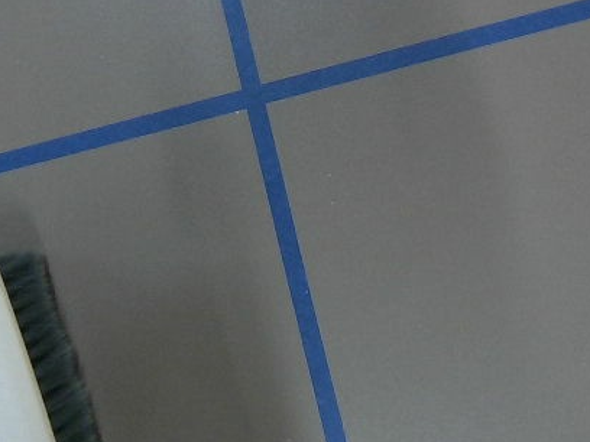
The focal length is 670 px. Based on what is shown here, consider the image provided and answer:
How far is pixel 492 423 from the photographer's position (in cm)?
32.6

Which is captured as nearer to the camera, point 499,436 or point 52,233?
point 499,436

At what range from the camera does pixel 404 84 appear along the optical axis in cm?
33.3

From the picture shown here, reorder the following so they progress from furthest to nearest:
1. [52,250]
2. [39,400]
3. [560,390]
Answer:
[52,250], [560,390], [39,400]

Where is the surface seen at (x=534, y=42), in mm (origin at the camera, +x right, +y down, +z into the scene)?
(119, -89, 326)

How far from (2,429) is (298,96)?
0.672ft

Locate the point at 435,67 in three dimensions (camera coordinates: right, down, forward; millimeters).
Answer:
(71, -77, 331)

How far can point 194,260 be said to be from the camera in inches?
13.52

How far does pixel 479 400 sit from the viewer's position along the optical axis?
12.88 inches

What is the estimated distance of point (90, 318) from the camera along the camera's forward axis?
34.9 cm

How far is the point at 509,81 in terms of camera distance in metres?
0.327

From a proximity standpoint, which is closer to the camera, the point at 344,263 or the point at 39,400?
the point at 39,400

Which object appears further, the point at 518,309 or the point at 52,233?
the point at 52,233

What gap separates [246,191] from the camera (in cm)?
34.1

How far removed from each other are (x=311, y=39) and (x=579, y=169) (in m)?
0.148

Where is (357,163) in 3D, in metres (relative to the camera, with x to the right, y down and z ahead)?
(0.032, -0.029, 0.335)

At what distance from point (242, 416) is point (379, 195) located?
13.1 cm

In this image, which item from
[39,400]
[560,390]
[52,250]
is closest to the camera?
[39,400]

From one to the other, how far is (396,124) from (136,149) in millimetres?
134

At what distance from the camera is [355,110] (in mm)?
335

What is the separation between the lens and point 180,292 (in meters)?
0.344

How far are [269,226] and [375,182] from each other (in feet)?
0.189

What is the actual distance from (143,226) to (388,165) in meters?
0.128
